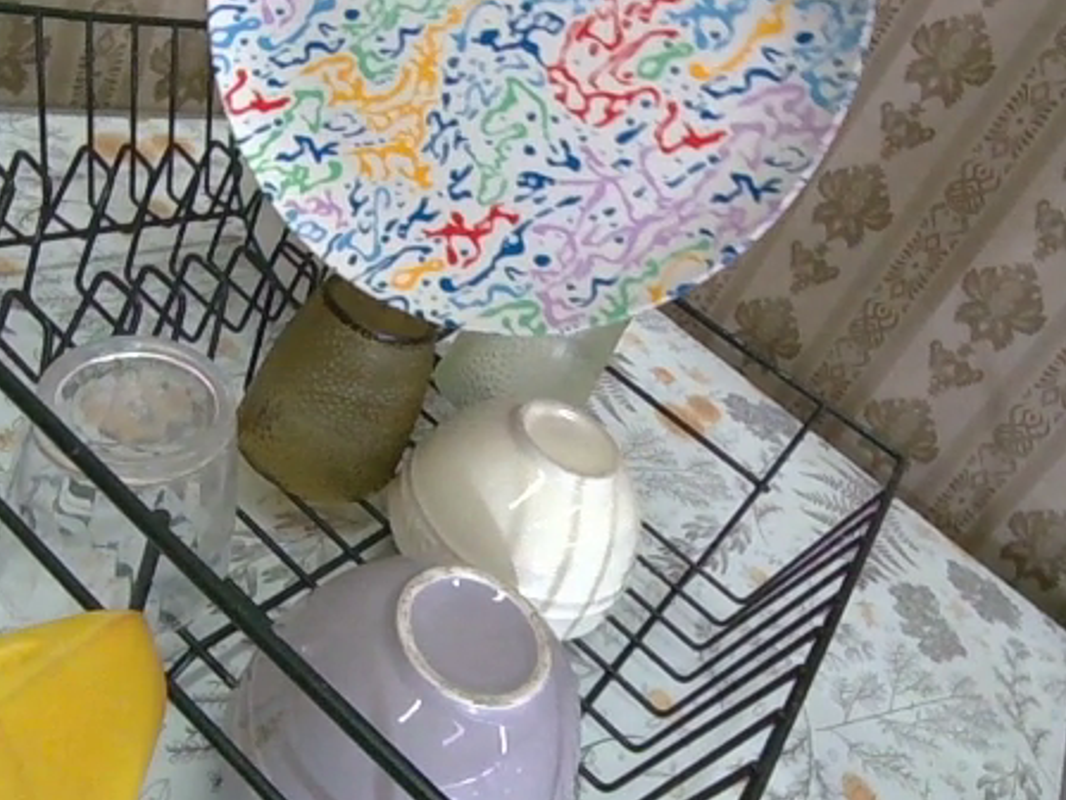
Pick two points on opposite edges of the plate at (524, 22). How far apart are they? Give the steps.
Real size ≈ 25.0 cm
Opposite edges: (210, 36), (869, 36)
Size in pixels = 869 − 210 = 659 px
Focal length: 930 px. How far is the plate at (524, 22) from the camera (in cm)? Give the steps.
Distance = focal length × real size / size in pixels = 930 × 25.0 / 659 = 35.3 cm
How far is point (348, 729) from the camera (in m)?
0.206
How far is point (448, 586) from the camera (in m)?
0.290
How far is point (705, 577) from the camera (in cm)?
48.1
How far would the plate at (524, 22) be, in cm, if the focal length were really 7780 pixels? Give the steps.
Distance = focal length × real size / size in pixels = 7780 × 25.0 / 659 = 295.1 cm
